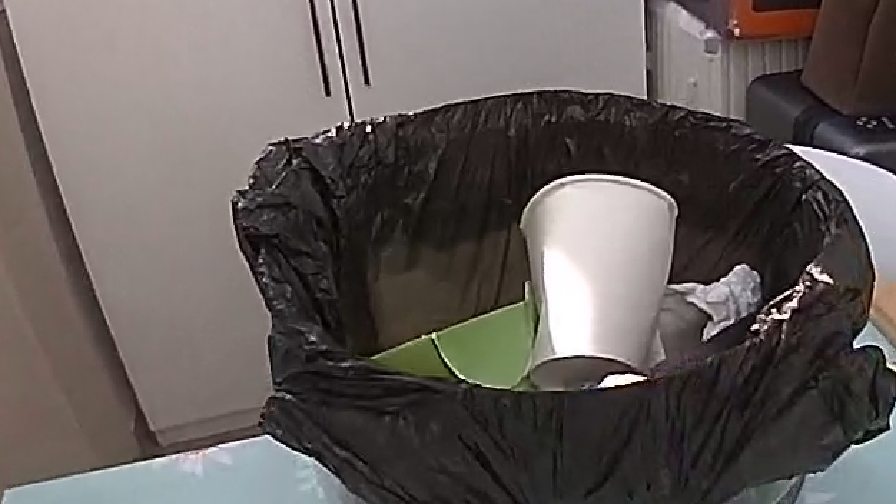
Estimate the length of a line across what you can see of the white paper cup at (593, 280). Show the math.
Physical size ≈ 6.4 cm
Edges: (530, 285), (667, 276)
Size in pixels = √((667 − 530)² + (285 − 276)²) = 137 px
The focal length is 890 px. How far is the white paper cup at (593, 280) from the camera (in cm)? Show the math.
Distance from the camera = focal length × physical size ÷ size in pixels = 890 × 6.4 ÷ 137 = 41.6 cm
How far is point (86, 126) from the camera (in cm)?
124.8
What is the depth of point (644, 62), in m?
1.480
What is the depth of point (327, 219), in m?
0.380
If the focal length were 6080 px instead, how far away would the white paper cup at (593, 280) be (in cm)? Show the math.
Distance from the camera = focal length × physical size ÷ size in pixels = 6080 × 6.4 ÷ 137 = 284.0 cm
